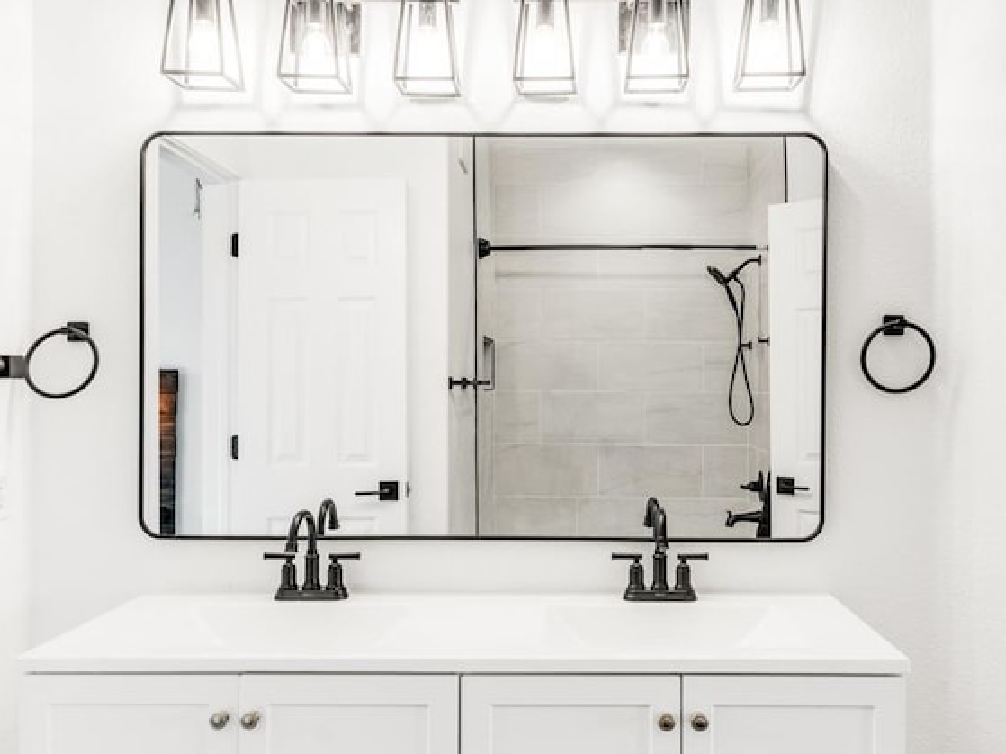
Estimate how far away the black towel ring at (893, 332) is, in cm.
218.4
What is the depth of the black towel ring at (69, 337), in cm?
221.7
